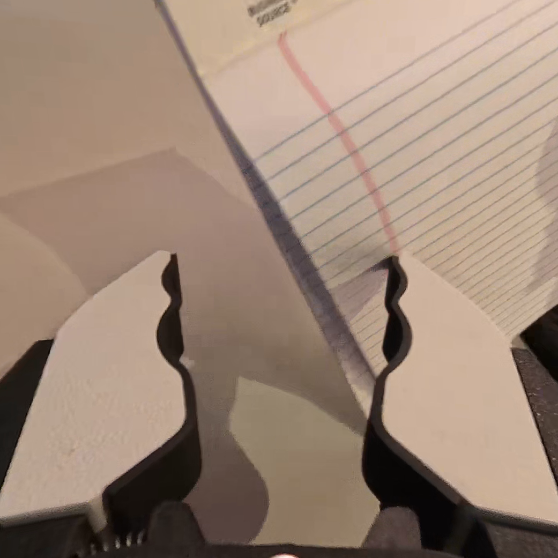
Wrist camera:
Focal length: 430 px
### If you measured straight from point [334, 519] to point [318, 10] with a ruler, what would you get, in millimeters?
180 millimeters

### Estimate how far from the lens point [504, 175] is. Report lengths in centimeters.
13.6 centimeters

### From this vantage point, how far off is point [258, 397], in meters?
0.183 meters

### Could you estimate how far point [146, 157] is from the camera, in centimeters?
21.8 centimeters

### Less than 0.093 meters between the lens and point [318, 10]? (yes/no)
no

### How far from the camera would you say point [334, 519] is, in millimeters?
174 millimeters

